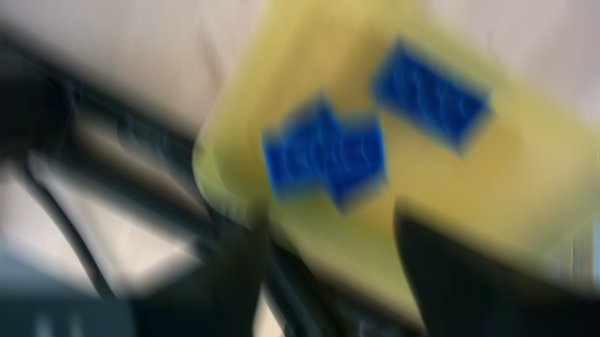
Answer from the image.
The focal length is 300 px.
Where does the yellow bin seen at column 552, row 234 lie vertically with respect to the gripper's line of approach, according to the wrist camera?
50 mm down
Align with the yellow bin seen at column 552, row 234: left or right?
right
